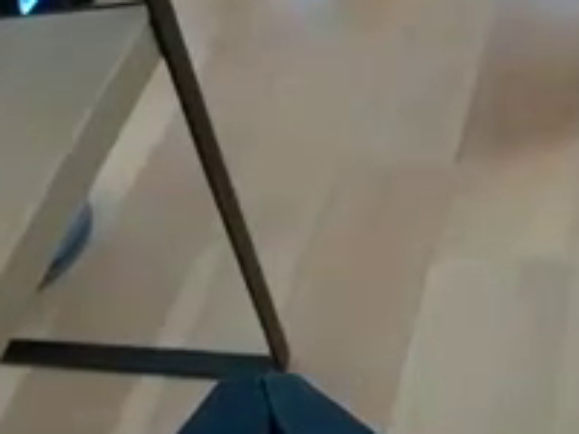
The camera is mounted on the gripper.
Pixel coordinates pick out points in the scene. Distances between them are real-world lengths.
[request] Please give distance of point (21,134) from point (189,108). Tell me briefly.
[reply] As the crow flies, point (21,134) to point (189,108) is 57mm.
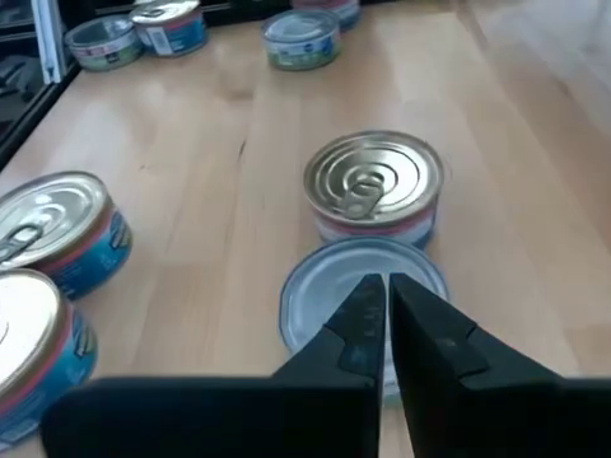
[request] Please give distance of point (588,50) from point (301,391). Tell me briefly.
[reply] As the crow flies, point (588,50) to point (301,391) is 490mm.
